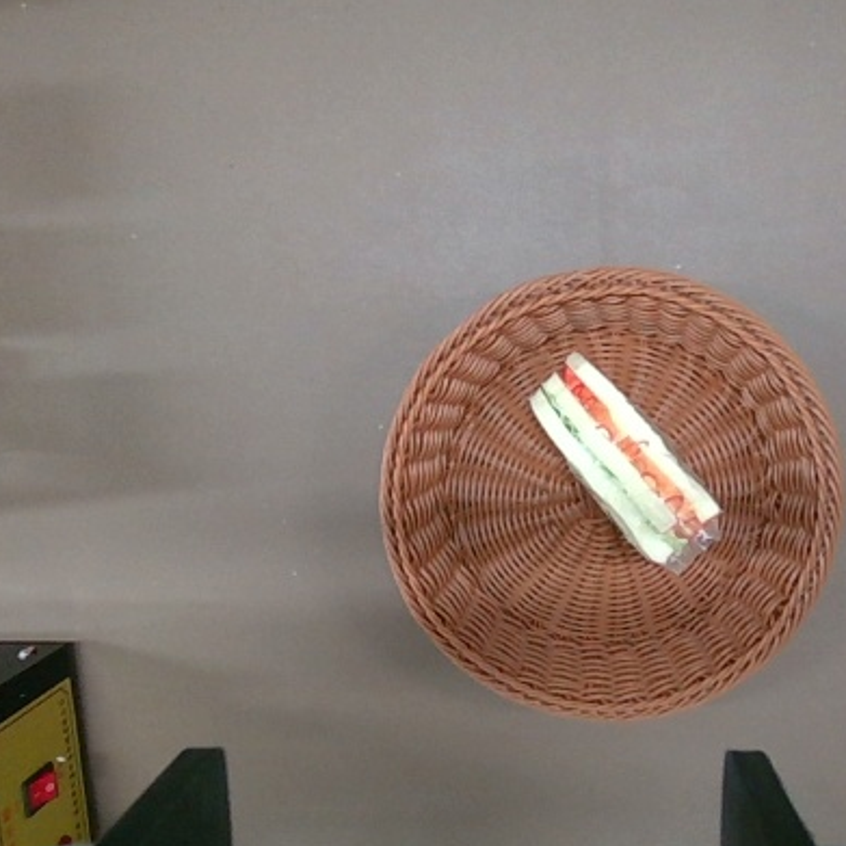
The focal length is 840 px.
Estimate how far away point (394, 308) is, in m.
0.569
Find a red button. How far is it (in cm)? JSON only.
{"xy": [44, 788], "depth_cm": 57.4}
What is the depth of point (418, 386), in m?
0.524
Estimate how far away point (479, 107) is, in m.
0.544
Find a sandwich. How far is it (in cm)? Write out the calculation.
Position in the image: (626, 459)
Endpoints: (592, 491), (658, 436)
Size in pixels = √((658 − 592)² + (491 − 436)²) = 86 px
Physical size ≈ 5.0 cm
Distance from the camera = focal length × physical size / size in pixels = 840 × 5.0 / 86 = 48.8 cm
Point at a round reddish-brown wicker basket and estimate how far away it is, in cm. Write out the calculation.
Position in the image: (474, 570)
Endpoints: (381, 493), (842, 493)
Size in pixels = 842 − 381 = 461 px
Physical size ≈ 29.1 cm
Distance from the camera = focal length × physical size / size in pixels = 840 × 29.1 / 461 = 53.0 cm
